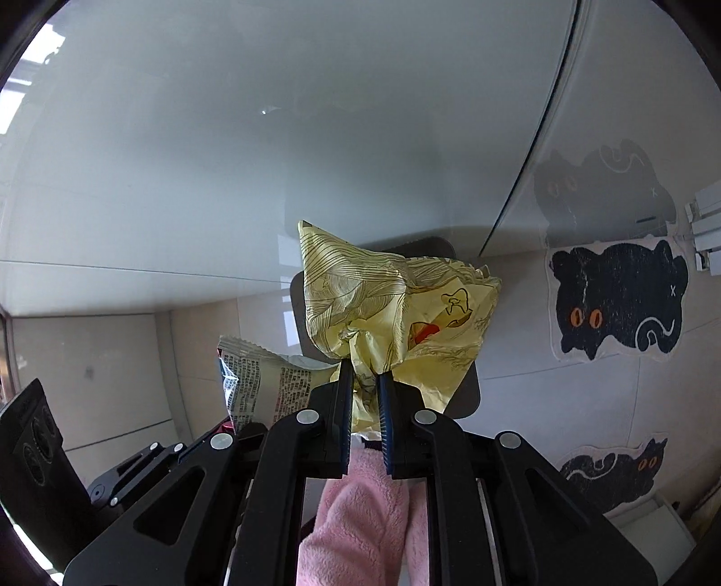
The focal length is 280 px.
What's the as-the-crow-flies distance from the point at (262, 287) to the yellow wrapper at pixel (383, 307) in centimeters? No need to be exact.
56 centimeters
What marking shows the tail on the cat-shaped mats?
A curled white line
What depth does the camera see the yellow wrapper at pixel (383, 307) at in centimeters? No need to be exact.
11 centimeters
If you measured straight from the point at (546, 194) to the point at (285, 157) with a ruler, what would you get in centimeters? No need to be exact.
21 centimeters
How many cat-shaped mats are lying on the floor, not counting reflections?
Two
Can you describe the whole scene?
A black two-fingered gripper is holding a crumpled yellow wrapper, with a silvery printed packet beside it, in front of a glossy pale surface. Below is a light tiled floor with dark cat-shaped mats on the right, and something fuzzy and pink shows at the bottom.
